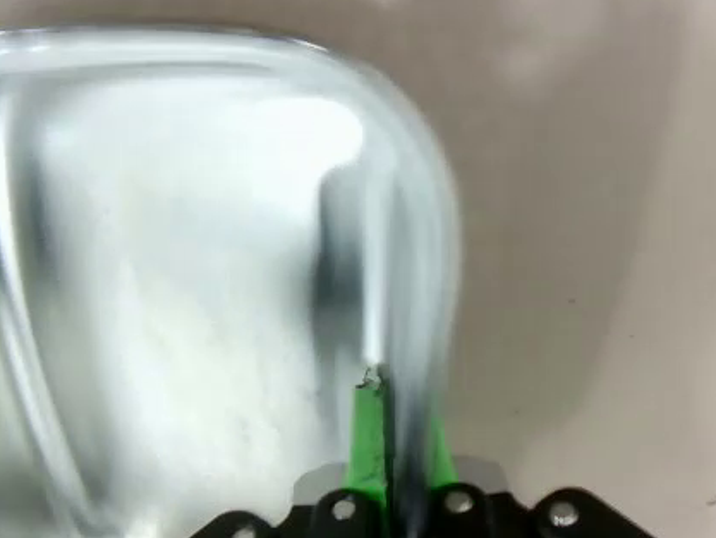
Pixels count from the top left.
Q: please estimate depth for pixel x=555, y=143
A: 4.8 in
Q: Quick check: how far is pixel x=491, y=64 from pixel x=184, y=186?
A: 2.7 in
Q: distance camera pixel x=184, y=186
A: 5.2 in
